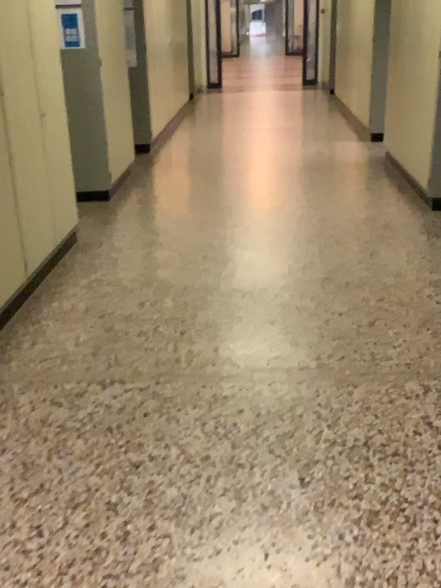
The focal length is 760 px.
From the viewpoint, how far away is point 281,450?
2729 millimetres

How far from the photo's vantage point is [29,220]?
4420 millimetres

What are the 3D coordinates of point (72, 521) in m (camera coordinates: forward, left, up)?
(2.35, 0.47, -0.72)

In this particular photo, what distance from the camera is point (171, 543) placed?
7.38 feet

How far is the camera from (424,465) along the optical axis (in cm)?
262

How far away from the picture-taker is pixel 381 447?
108 inches

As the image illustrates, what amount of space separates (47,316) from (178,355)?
0.93 m

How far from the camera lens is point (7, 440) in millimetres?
2844

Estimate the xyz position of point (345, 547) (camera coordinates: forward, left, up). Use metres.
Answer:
(2.21, -0.37, -0.75)

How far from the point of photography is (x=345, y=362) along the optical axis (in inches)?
135

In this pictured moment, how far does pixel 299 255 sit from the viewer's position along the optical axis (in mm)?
4921

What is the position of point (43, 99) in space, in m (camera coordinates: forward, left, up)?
(4.81, 1.11, 1.22)

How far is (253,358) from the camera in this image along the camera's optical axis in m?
3.49

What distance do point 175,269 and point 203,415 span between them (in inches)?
73.5
